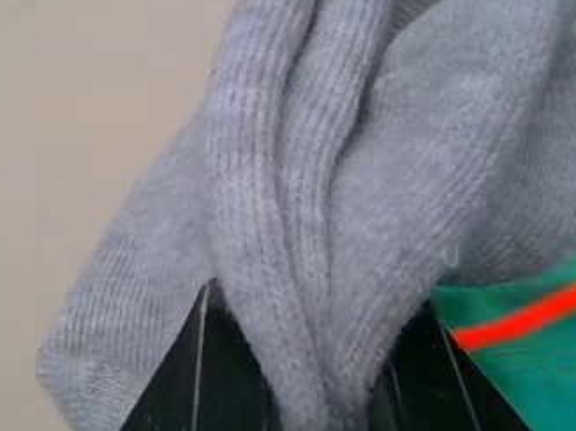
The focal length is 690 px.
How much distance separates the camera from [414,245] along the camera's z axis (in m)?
0.07

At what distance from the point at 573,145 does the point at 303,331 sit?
0.05m

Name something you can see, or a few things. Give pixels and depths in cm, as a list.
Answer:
- bundled socks (402,155): 7.5 cm

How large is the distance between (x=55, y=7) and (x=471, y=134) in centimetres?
36.1

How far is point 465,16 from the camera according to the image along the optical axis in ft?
0.27

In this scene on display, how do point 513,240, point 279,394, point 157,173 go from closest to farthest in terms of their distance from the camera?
point 279,394, point 513,240, point 157,173

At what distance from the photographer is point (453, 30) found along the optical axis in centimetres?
8.3

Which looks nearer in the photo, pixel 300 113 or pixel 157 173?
pixel 300 113

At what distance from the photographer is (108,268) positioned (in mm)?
115

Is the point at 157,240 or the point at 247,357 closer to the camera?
the point at 247,357

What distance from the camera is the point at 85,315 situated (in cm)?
11.4

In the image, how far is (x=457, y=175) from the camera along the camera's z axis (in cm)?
7.0

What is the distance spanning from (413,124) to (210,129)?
23 mm

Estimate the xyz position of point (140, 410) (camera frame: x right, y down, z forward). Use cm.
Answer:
(-1.4, 1.8, 6.3)

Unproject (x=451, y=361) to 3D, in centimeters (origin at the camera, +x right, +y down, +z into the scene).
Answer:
(1.6, 1.4, 6.8)

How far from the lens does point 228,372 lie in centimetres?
6.5

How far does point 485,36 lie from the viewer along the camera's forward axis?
78 mm
